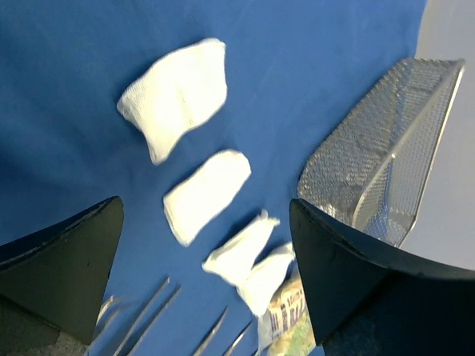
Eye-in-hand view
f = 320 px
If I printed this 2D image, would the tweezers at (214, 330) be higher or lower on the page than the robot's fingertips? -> lower
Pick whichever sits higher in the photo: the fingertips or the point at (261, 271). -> the fingertips
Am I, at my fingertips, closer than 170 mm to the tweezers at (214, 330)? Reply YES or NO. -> NO
